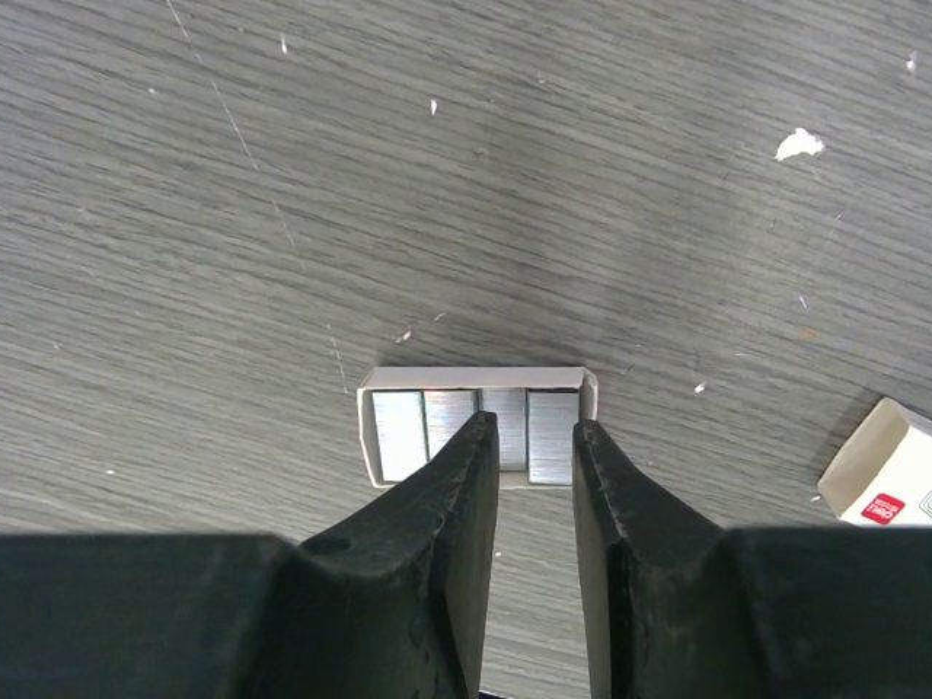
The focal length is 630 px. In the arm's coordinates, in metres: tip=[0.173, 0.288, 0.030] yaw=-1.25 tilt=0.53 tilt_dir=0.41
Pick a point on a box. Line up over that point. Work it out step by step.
Box: pixel (910, 476)
Where the gripper would land: (535, 414)
Error right in the image ~ 0.093 m
Error up in the image ~ -0.013 m
Image right, in the arm's axes = (cos(yaw), sin(yaw)) = (cos(-1.25), sin(-1.25)) = (0.315, -0.949)
Image up, in the arm's axes = (-sin(yaw), cos(yaw)) = (0.949, 0.315)
Move = error right * image right + error up * image up = 0.093 * (0.315, -0.949) + (-0.013) * (0.949, 0.315) = (0.017, -0.092) m
Goal = tip + move = (0.173, 0.288) + (0.017, -0.092) = (0.190, 0.196) m
Distance to move = sqrt(0.017**2 + (-0.092)**2) = 0.094 m
Lined up already (within 0.02 m)? 0.094 >= 0.02, so no
